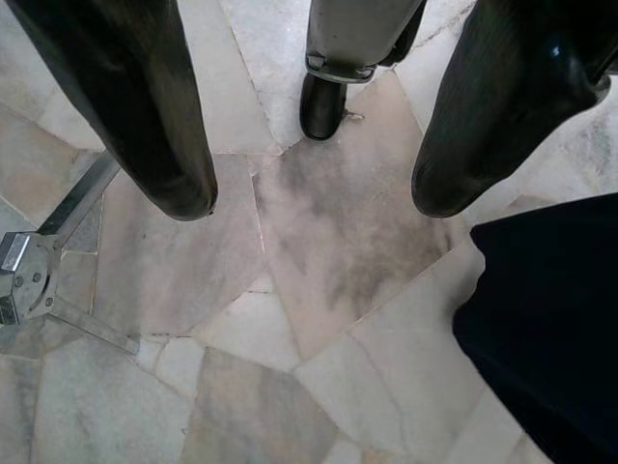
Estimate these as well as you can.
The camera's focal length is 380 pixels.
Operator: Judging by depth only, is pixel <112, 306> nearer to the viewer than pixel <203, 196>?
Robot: No
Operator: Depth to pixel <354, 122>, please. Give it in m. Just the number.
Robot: 0.646
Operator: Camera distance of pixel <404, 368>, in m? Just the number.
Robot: 0.703
